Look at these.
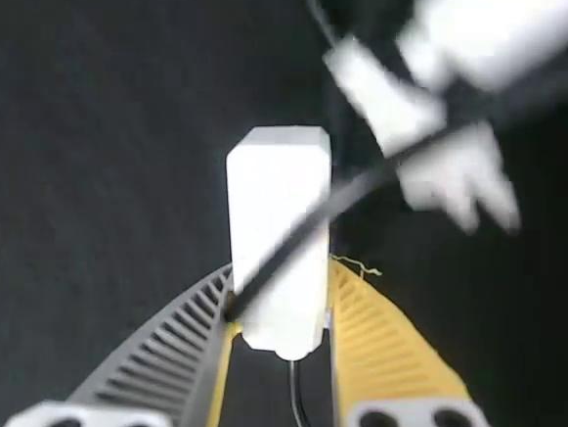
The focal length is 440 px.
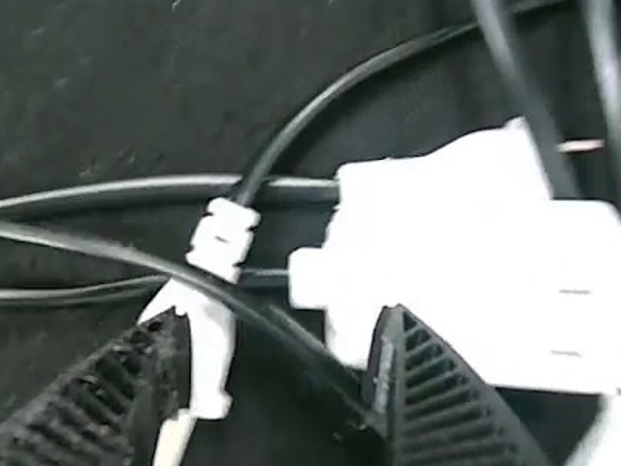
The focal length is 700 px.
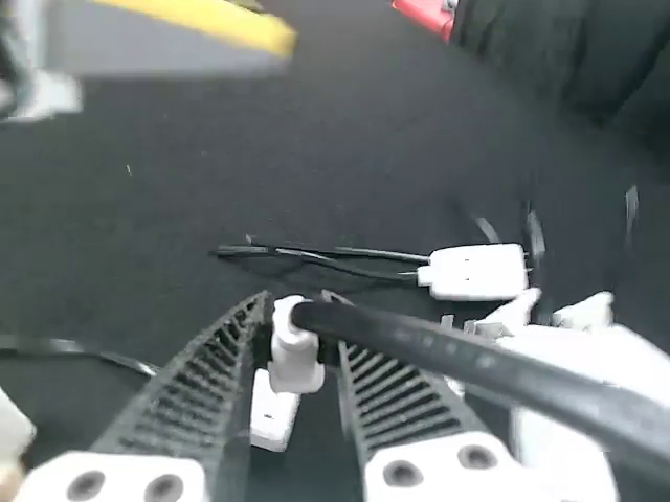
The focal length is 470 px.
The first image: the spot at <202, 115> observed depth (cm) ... 11.4
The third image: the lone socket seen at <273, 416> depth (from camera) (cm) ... 21.9
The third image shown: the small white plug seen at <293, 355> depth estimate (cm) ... 11.7
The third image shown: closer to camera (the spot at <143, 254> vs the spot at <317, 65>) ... spot at <143, 254>
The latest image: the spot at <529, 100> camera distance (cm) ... 46.1
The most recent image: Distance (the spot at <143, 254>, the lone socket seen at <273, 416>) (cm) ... 14.0
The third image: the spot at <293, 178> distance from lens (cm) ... 35.7
